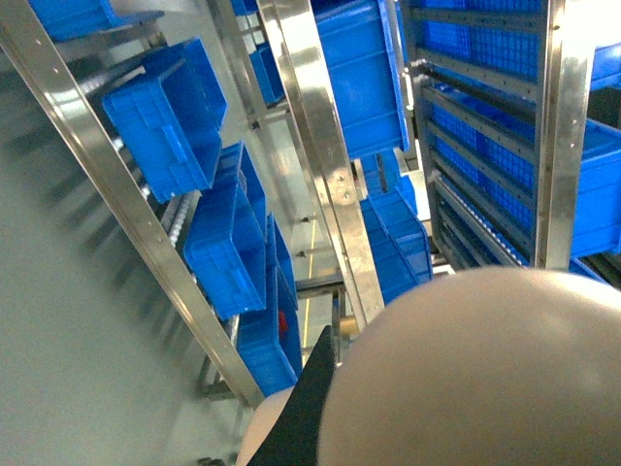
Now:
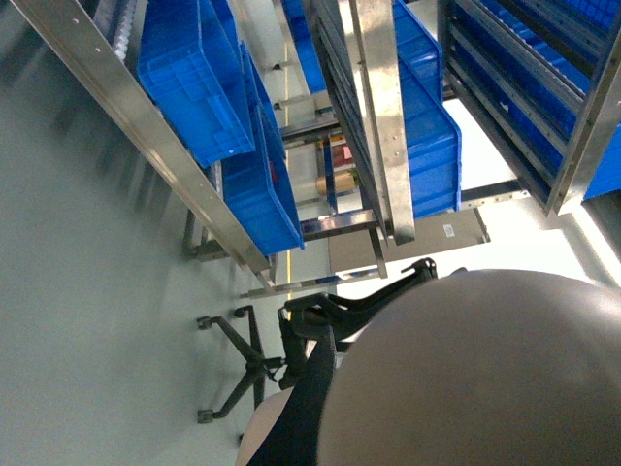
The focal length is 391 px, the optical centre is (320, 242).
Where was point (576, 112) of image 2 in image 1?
hidden
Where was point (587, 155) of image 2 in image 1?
hidden
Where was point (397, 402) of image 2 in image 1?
on the gripper
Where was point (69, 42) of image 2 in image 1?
[141, 235]
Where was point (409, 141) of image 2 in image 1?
hidden
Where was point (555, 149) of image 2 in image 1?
hidden
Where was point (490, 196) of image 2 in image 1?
hidden
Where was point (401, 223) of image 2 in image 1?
hidden
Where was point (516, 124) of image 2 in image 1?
hidden
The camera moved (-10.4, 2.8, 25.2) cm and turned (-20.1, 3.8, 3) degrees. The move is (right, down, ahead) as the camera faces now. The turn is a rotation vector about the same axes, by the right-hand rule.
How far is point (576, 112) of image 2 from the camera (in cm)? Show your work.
Same point in image 1: hidden, so can't triangulate
Estimated depth ≈ 109.9 cm
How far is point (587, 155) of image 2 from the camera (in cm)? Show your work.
Same point in image 1: hidden, so can't triangulate
Estimated depth ≈ 112.5 cm
